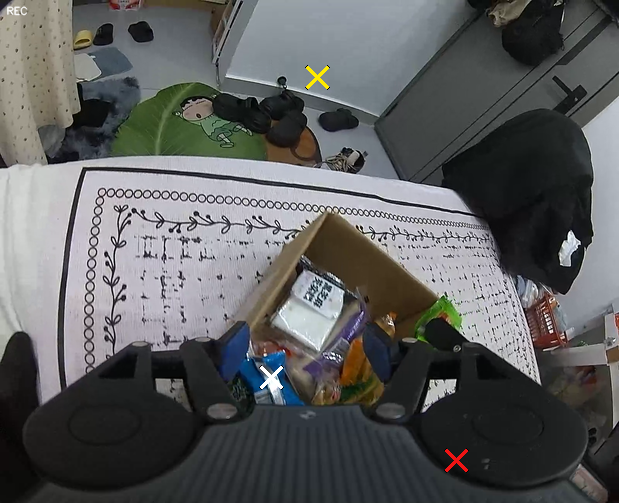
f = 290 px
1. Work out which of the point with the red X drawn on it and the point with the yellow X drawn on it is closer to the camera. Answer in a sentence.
Depth-wise, of the point with the red X drawn on it and the point with the yellow X drawn on it, the nearer is the point with the red X drawn on it.
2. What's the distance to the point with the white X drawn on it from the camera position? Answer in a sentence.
The estimated depth of the point with the white X drawn on it from the camera is 203 millimetres.
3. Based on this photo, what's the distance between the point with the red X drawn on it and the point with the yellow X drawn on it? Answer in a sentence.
Measured in 3D, the distance from the point with the red X drawn on it to the point with the yellow X drawn on it is 1431 millimetres.
